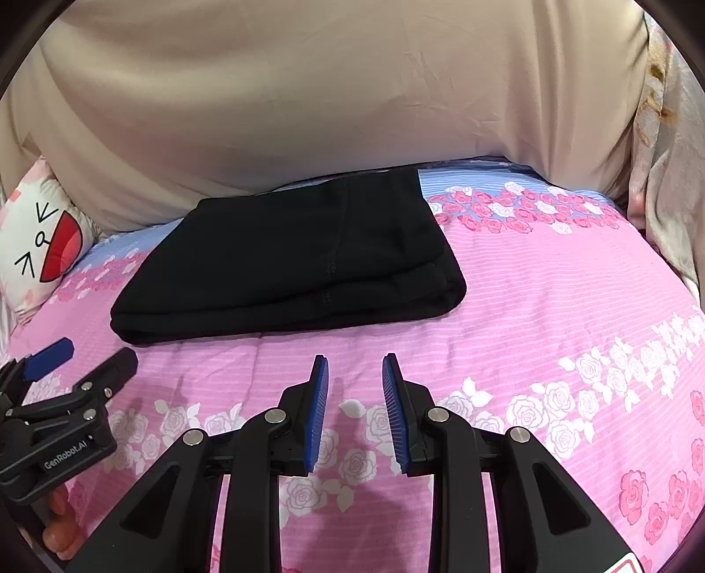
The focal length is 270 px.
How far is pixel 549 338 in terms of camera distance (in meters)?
0.166

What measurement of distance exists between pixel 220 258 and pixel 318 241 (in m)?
0.086

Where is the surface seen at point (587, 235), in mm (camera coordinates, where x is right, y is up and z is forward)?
(317, 87, 267)

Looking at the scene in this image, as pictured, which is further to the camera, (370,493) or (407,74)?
(407,74)

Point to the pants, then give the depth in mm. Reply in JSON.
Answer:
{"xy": [294, 257], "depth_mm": 190}

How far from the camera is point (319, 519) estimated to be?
0.097 meters

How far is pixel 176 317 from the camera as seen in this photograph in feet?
0.601

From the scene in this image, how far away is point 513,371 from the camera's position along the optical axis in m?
0.151

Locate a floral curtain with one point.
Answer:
(669, 175)

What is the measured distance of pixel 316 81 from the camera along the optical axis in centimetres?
25.6

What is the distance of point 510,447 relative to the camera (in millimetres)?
62

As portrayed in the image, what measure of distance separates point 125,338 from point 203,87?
0.315m

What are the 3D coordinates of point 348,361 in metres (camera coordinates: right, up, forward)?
(-0.005, -0.040, 0.170)

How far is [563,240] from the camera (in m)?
0.261

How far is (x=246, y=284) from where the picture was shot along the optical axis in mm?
181

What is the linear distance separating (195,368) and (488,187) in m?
0.439

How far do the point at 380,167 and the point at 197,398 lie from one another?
406mm

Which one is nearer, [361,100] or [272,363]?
[272,363]
